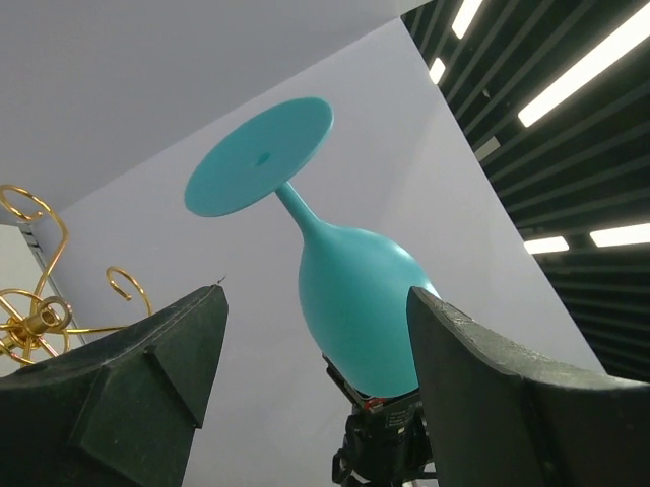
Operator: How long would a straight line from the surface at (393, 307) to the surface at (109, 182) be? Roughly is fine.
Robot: 0.86 metres
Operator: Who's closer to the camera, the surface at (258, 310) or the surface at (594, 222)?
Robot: The surface at (258, 310)
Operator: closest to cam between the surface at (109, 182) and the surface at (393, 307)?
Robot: The surface at (393, 307)
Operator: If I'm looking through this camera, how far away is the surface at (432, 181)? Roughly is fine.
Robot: 0.89 metres
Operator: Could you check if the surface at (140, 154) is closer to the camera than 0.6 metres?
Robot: No
